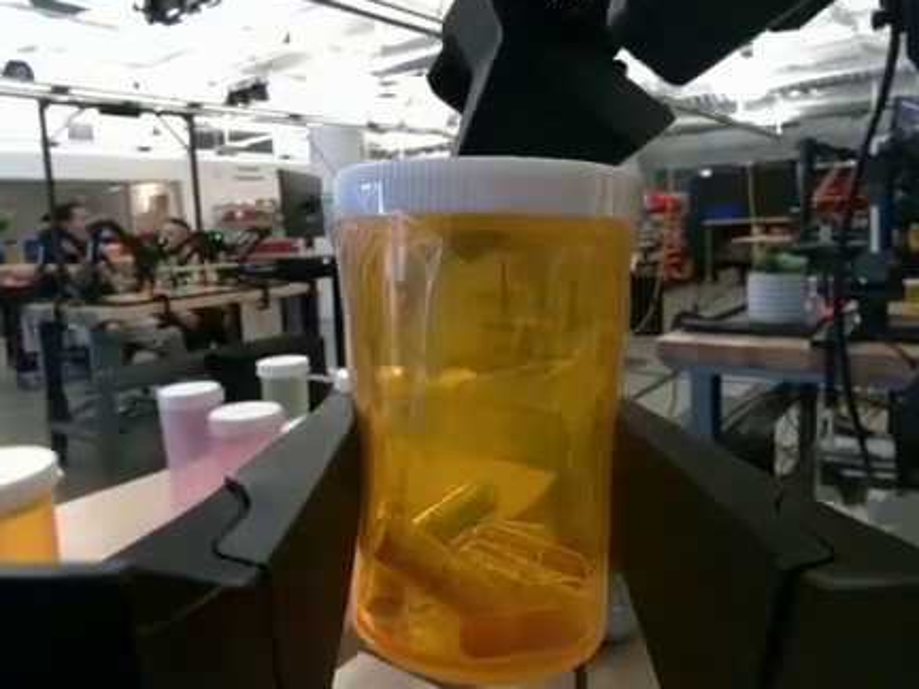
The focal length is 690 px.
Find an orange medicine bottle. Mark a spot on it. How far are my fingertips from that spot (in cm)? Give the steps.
Where the fingertips would meet: pixel (494, 433), depth ≈ 11.0 cm
Orange medicine bottle: pixel (481, 413), depth ≈ 9.0 cm
Forward = object depth - fingertip depth = 9.0 - 11.0 = -2.0 cm
Right of the fingertips ≈ -0.3 cm
Down from the fingertips ≈ -0.6 cm
Distance = √(forward² + right² + down²) = √((-2.0)² + (-0.3)² + (-0.6)²) = 2.1 cm
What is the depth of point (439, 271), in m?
0.09
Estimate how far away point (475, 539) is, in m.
0.09
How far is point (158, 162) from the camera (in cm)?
466.4
